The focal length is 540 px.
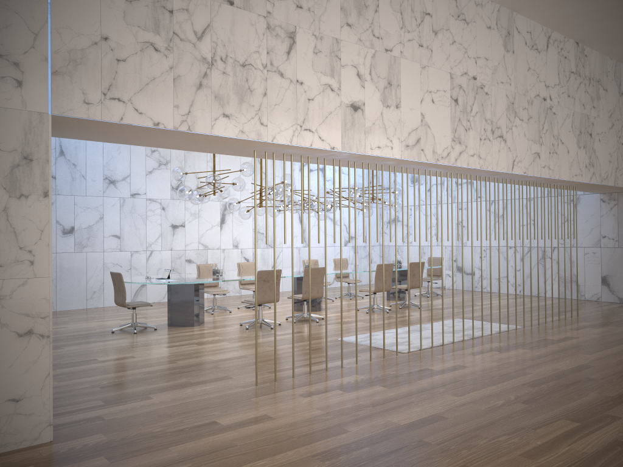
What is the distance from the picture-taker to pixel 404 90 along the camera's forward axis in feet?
22.0

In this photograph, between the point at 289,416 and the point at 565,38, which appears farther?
the point at 565,38

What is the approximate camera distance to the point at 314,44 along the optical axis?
579cm

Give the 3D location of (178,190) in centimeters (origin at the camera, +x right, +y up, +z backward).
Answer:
(-237, 76, -961)

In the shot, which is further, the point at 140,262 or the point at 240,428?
the point at 140,262

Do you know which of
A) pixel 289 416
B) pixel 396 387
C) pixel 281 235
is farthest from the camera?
pixel 281 235

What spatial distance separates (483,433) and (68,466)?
3028 mm

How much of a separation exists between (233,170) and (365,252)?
542 centimetres

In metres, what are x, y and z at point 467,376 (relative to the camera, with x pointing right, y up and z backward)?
(1.71, -1.56, -5.92)

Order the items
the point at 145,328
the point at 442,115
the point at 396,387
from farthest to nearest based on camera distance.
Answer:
the point at 145,328 → the point at 442,115 → the point at 396,387

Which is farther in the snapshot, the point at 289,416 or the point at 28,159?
the point at 289,416

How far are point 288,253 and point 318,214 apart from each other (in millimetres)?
9405

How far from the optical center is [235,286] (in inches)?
567

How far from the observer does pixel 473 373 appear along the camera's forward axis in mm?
6048

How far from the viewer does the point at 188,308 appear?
9.41m

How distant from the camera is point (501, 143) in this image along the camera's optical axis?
8.07 metres

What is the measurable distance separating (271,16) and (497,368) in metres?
4.60

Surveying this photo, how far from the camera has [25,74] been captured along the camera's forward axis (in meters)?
4.02

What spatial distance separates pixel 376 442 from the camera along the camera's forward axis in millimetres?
4029

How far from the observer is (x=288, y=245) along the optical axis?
50.9ft

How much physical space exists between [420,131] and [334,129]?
58.4 inches

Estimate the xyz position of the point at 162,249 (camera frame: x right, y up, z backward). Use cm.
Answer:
(-363, -38, -1310)

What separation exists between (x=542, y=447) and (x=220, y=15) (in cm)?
455
